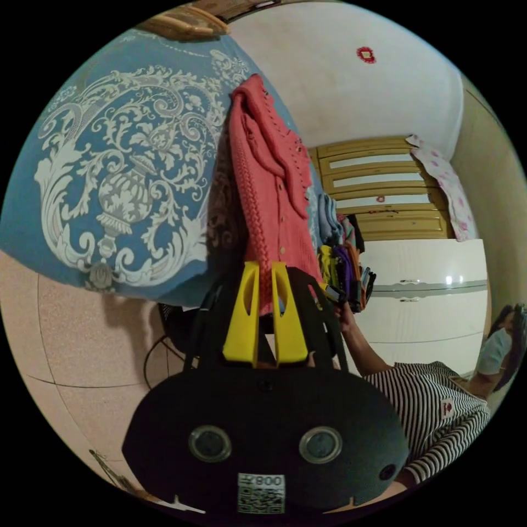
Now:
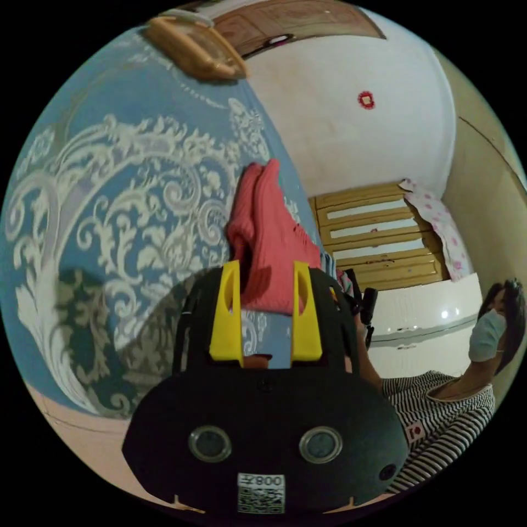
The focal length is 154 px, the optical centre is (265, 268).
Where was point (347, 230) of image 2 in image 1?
[350, 179]
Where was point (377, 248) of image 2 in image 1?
[381, 198]
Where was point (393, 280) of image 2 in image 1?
[396, 230]
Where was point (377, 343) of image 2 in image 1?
[379, 293]
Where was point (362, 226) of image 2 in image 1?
[365, 176]
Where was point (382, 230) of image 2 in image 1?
[386, 181]
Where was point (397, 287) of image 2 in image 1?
[400, 237]
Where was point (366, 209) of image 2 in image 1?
[369, 160]
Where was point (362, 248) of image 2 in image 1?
[365, 197]
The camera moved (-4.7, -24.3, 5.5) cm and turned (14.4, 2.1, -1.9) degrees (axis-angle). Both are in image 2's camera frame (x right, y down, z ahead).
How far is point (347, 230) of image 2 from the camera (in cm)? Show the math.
Same point in image 1: (350, 179)
Lens distortion: too large to triangulate
Estimated depth ≈ 285.8 cm
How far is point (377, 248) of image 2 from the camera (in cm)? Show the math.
Same point in image 1: (381, 198)
Lens distortion: too large to triangulate
Estimated depth ≈ 242.2 cm
